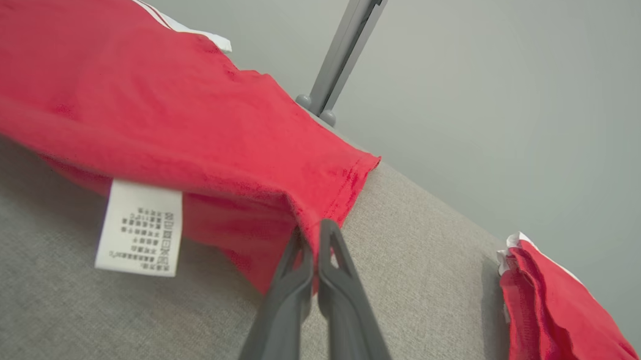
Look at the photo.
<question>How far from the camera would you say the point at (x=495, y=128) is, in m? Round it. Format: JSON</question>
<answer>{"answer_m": 0.59}</answer>
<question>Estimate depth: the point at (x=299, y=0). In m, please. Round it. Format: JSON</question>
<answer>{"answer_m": 0.65}</answer>
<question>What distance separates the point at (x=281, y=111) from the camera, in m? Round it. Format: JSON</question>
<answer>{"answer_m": 0.31}</answer>
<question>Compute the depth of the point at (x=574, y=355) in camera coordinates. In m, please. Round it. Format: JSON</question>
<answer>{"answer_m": 0.16}</answer>
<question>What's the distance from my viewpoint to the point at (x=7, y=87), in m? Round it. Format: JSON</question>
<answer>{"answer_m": 0.18}</answer>
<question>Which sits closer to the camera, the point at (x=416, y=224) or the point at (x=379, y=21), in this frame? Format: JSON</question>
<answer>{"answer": "point at (x=416, y=224)"}</answer>
